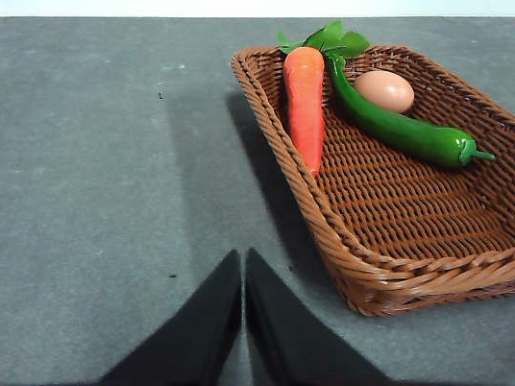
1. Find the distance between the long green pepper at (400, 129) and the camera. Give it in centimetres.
37.0 centimetres
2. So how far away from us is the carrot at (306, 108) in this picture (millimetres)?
364 millimetres
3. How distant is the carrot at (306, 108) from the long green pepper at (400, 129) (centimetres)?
8.2 centimetres
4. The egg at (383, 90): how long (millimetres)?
56 millimetres
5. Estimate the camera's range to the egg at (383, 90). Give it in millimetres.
410 millimetres
